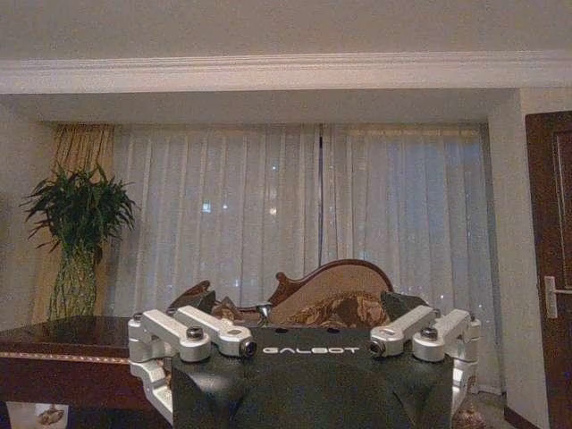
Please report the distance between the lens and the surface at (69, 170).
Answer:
3.4m.
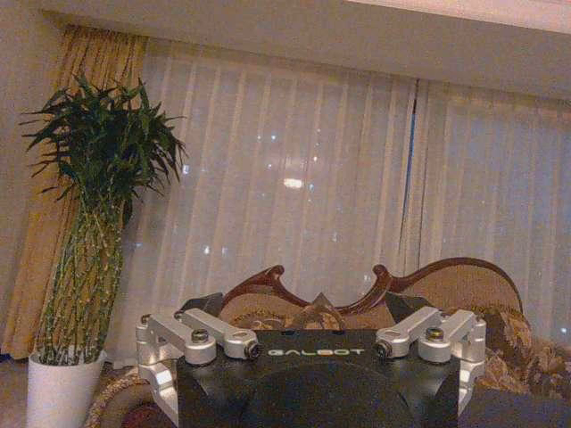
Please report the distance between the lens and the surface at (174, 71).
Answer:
2.6m.
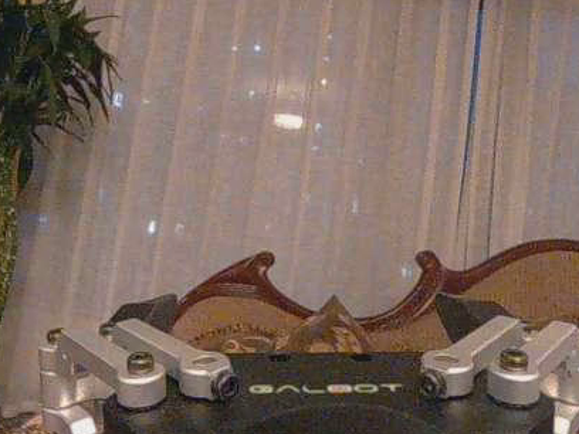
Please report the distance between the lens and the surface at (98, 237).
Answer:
2.5m.
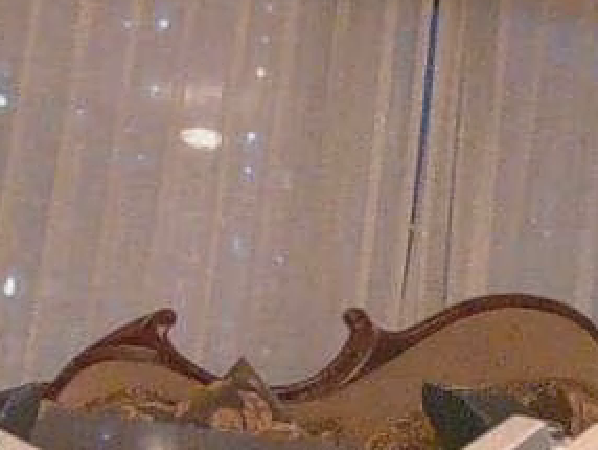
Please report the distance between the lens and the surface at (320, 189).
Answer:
3.1m.
